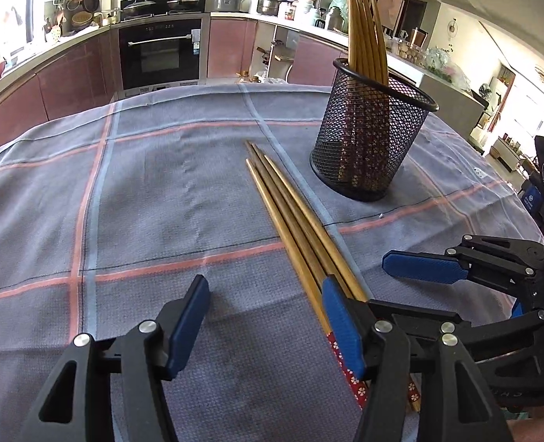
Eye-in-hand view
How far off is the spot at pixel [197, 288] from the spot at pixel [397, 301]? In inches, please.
Somewhere around 4.8 in.
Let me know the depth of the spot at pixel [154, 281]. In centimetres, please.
11.9 cm from the camera.
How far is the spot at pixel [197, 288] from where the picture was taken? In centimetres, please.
Its depth is about 10.3 cm.
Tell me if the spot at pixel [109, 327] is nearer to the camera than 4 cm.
Nope.
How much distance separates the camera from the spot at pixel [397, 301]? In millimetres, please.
Looks like 136 mm.
